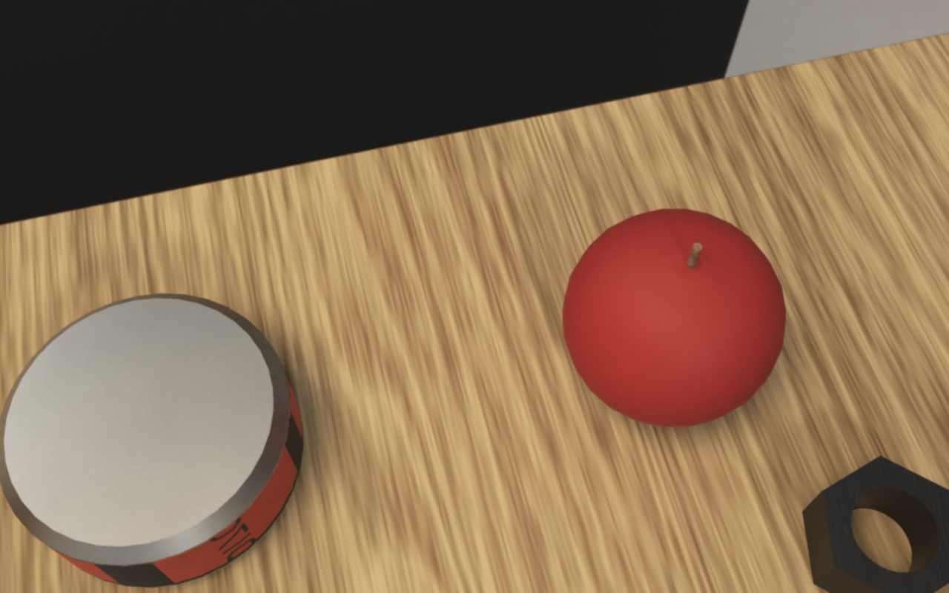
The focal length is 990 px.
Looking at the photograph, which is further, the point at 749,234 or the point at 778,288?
the point at 749,234

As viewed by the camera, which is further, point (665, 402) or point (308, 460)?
point (308, 460)

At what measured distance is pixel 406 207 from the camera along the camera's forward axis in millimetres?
364

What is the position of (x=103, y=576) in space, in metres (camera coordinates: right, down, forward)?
(-0.107, 0.081, 0.286)

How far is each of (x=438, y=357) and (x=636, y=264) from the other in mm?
84

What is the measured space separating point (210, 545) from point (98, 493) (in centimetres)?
3.4

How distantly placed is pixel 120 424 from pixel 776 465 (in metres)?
0.20

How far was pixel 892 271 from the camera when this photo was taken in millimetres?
350

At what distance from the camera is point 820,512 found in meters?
0.29

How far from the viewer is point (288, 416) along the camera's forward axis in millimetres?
290

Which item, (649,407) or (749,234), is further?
(749,234)

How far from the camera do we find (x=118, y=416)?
286 millimetres

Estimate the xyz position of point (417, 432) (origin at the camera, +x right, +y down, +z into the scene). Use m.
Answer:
(-0.018, 0.044, 0.321)

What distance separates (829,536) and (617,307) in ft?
0.29

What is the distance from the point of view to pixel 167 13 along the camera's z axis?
2.008 ft

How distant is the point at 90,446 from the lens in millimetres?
282

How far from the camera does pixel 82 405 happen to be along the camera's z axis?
0.945ft
